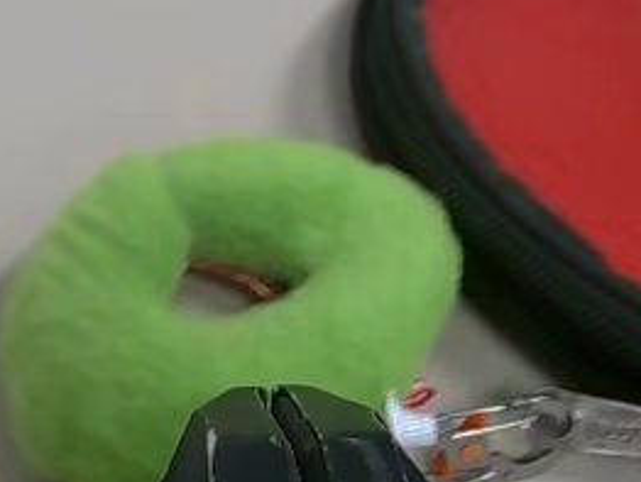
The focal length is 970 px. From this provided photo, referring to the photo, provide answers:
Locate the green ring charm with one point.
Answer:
(228,304)

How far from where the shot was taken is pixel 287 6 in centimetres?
22.0

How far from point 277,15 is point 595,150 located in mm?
76

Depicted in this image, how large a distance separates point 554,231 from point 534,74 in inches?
1.83

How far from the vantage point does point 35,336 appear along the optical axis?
4.95 inches

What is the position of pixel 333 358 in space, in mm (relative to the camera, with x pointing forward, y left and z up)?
(126, -2, -15)

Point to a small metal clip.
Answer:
(583, 439)

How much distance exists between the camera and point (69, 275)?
0.424 feet

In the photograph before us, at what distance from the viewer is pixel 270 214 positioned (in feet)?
0.50

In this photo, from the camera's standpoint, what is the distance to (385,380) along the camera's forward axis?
12.9cm

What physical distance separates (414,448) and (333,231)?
0.122 feet

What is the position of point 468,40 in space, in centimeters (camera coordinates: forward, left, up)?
(19.9, -2.8, 3.9)

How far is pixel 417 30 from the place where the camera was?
19.1 cm

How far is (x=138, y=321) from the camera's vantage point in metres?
0.12

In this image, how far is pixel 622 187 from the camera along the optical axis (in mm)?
175

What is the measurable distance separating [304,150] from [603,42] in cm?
7.9
